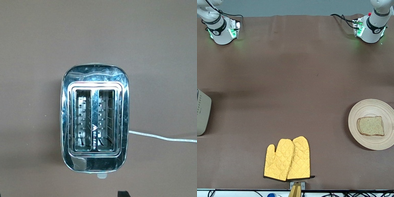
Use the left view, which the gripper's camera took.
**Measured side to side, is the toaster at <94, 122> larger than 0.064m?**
Yes

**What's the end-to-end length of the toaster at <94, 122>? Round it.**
Physically, the toaster at <94, 122> is about 0.24m in length.

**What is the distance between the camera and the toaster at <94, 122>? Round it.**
From the lens, the toaster at <94, 122> is about 0.44m away.

